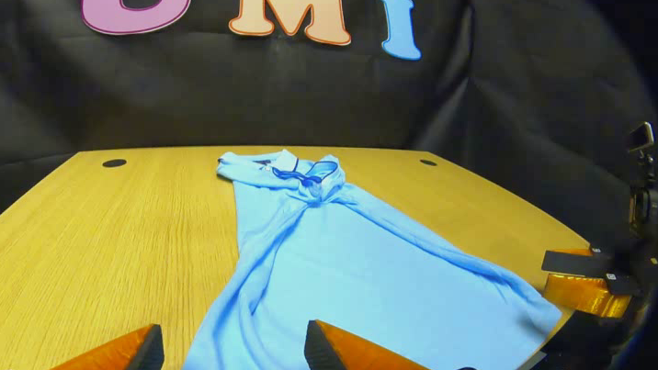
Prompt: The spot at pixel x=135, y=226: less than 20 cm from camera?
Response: no

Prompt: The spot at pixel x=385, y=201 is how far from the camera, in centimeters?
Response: Roughly 50 cm.

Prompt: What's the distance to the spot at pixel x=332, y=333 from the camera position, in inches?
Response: I'd say 5 in.

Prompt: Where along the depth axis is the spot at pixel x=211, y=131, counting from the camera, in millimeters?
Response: Around 649 mm.

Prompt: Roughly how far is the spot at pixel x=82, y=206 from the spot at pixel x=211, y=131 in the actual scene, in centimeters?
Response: About 39 cm.

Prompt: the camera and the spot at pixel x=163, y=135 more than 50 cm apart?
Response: yes

